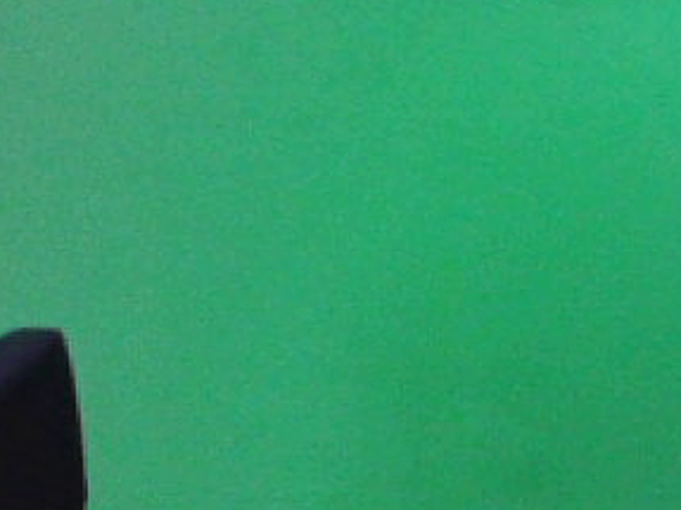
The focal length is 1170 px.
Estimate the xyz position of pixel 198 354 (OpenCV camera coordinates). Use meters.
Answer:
(-0.051, 0.036, 0.449)

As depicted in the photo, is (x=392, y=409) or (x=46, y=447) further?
(x=392, y=409)

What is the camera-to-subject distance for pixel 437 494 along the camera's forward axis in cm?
40.4

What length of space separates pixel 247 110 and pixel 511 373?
172 millimetres

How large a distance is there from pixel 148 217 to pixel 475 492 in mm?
177

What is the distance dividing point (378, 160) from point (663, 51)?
0.452 ft

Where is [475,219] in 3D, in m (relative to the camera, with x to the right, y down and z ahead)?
(0.053, -0.014, 0.466)

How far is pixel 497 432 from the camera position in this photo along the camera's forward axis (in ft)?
1.357

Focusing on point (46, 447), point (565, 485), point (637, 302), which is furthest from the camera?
point (637, 302)

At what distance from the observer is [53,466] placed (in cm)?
12.1

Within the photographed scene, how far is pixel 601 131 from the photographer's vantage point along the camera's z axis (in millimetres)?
482

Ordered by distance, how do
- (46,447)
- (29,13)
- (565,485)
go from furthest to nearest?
(29,13)
(565,485)
(46,447)

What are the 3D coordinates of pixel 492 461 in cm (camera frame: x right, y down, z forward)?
(5.2, 7.0, 40.8)

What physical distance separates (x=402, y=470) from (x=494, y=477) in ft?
0.103

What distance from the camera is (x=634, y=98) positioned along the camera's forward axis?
0.490 metres

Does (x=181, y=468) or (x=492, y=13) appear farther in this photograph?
(x=492, y=13)

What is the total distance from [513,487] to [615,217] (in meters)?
0.118

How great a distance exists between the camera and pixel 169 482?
0.422 metres

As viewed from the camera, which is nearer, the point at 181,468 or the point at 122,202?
the point at 181,468

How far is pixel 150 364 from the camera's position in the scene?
450 mm

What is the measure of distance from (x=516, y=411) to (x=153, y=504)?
125 millimetres

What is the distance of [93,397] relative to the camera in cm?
44.6

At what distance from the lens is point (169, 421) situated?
1.429ft
